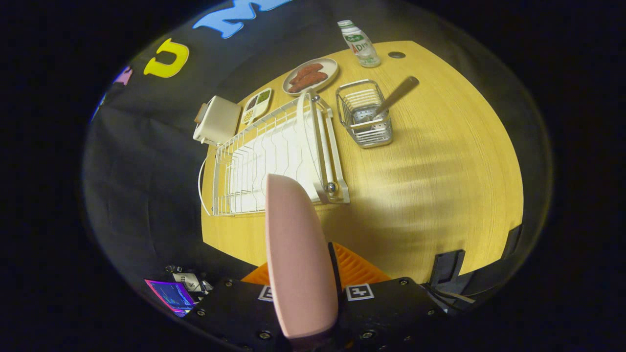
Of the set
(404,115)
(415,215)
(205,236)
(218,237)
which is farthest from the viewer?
(205,236)

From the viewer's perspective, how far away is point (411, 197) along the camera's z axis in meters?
0.234

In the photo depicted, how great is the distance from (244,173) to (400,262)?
486 millimetres

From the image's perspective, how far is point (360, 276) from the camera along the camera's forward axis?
83mm

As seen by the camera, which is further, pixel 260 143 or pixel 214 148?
pixel 214 148

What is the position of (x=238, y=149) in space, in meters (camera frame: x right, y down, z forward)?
(-0.274, -0.131, 0.502)

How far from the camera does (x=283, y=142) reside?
1.322 ft

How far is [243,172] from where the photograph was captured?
0.471 m

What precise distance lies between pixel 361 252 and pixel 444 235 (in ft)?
0.510

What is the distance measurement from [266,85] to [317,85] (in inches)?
14.73

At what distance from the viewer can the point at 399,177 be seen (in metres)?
0.251

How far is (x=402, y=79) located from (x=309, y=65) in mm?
337

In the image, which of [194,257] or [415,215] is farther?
[194,257]

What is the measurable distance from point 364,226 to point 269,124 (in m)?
0.401

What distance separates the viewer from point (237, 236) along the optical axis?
1.468ft

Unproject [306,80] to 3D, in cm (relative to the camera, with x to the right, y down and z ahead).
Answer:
(-3.4, -36.5, 40.3)

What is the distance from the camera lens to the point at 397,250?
0.226 metres

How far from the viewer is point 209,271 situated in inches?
31.55

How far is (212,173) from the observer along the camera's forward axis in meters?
0.637

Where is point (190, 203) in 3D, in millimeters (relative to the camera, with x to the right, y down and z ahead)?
(-897, 167, 864)

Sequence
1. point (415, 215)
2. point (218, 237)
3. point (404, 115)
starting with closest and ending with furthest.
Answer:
1. point (415, 215)
2. point (404, 115)
3. point (218, 237)

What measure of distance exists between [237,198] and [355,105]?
0.443 m

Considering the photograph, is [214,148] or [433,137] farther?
[214,148]
